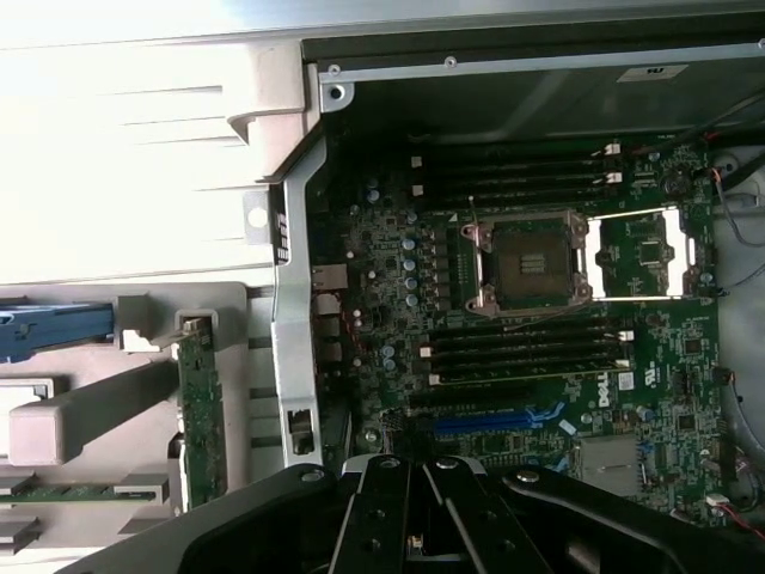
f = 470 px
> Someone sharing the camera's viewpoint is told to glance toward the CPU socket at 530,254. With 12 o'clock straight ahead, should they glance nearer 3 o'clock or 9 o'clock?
3 o'clock
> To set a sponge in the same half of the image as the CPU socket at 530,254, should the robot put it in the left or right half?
right
